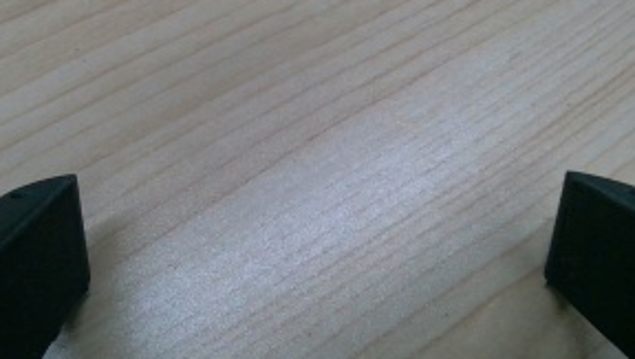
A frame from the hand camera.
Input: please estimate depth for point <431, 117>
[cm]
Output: ~10.7 cm.
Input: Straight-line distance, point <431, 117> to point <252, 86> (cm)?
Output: ~4.0 cm.
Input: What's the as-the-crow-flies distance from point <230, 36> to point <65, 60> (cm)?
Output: ~3.8 cm.
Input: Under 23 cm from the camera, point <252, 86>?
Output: Yes.
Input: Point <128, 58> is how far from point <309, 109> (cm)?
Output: ~4.2 cm.
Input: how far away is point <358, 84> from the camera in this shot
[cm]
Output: ~10.9 cm.
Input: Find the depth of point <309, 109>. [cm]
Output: ~10.6 cm.
